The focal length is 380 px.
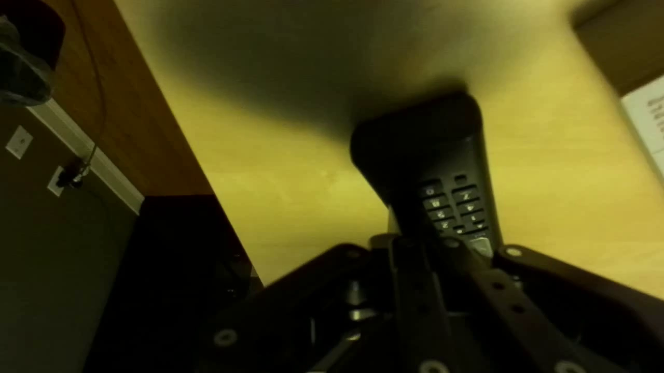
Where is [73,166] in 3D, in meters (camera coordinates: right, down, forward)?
(-1.150, -0.096, 1.683)

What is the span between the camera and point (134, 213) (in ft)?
7.022

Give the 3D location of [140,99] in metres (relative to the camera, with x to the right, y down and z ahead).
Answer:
(-0.769, -0.355, 1.513)

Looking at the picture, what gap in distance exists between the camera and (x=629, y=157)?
17.8cm

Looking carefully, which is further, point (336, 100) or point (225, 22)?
point (336, 100)

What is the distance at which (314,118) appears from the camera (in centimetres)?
15.9

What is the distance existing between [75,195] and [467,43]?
1.980 metres

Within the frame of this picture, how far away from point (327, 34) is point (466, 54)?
4.8 centimetres

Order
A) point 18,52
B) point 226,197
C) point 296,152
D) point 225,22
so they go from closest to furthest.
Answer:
point 225,22, point 296,152, point 226,197, point 18,52

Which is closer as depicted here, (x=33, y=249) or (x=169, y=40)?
(x=169, y=40)

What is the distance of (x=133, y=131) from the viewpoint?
66.22 inches

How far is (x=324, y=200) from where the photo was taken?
0.212 metres

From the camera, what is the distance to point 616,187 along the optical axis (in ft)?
0.652

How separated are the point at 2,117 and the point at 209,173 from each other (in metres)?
1.620

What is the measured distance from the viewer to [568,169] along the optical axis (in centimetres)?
18.6

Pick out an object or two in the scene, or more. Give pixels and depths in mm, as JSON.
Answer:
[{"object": "remote", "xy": [457, 160], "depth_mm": 140}, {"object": "desk", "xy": [550, 228], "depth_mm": 237}]

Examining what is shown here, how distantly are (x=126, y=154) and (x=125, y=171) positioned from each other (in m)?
0.169

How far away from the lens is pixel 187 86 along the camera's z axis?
14.6 cm
